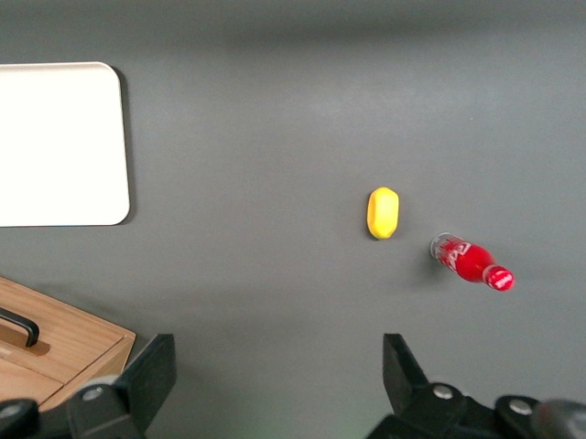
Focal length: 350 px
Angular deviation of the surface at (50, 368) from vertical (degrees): 6
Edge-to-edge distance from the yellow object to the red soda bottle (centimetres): 7.1
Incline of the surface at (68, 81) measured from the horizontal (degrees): 0
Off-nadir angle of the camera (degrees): 7
